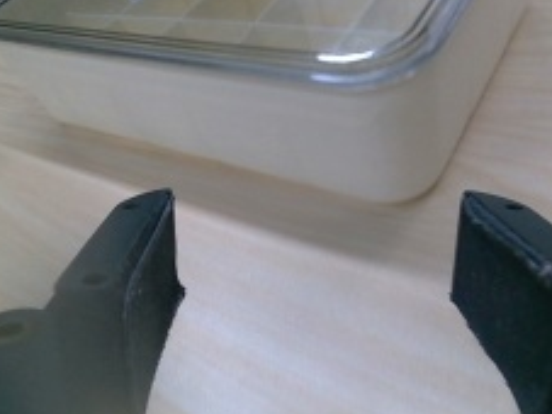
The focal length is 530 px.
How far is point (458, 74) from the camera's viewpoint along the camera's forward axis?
0.705ft

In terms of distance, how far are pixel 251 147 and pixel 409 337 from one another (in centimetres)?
10.9

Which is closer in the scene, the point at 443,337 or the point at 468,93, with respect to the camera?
the point at 443,337

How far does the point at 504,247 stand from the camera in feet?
0.27

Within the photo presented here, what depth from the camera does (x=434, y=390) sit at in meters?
0.18

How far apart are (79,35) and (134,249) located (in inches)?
8.70

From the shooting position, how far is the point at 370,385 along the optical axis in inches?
7.47

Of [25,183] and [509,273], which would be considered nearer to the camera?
[509,273]

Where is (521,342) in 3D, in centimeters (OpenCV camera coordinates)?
(3.7, 2.0, 8.1)

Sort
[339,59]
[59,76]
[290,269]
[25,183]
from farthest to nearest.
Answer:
[25,183]
[59,76]
[290,269]
[339,59]

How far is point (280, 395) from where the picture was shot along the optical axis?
196 millimetres

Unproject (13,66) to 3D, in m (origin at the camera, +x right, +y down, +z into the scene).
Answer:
(-0.162, -0.086, 0.321)

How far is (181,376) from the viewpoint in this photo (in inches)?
8.38

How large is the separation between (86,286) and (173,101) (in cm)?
19.1

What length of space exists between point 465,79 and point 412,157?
4.6cm

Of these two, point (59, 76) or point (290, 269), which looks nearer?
point (290, 269)

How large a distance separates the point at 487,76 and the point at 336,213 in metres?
0.10

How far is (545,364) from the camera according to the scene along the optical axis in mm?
75

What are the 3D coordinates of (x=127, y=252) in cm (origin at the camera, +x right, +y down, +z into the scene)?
(-2.2, 0.7, 7.9)

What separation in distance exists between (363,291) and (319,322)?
0.02 meters

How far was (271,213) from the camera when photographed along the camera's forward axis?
25.6cm

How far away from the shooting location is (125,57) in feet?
0.79

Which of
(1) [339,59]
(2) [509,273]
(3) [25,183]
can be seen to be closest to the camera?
(2) [509,273]
